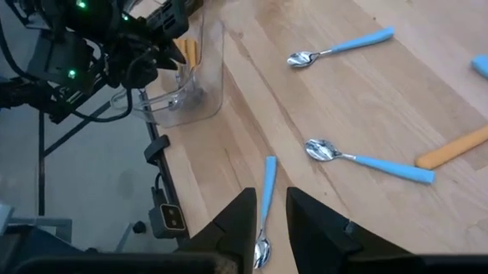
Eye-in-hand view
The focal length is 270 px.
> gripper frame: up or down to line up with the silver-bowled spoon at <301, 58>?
up
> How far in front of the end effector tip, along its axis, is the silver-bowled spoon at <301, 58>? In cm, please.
about 35.8 centimeters
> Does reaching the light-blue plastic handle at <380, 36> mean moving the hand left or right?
right
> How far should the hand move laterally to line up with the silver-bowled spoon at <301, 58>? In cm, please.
8.1 centimeters right
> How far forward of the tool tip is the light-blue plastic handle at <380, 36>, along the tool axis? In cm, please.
about 32.7 centimeters
